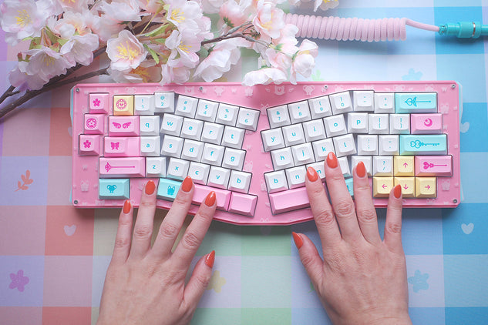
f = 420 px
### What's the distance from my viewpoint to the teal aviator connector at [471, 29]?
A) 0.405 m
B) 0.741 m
A) 0.405 m

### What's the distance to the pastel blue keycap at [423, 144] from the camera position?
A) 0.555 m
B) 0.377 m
B) 0.377 m

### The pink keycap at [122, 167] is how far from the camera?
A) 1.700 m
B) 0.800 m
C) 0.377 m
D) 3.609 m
C) 0.377 m

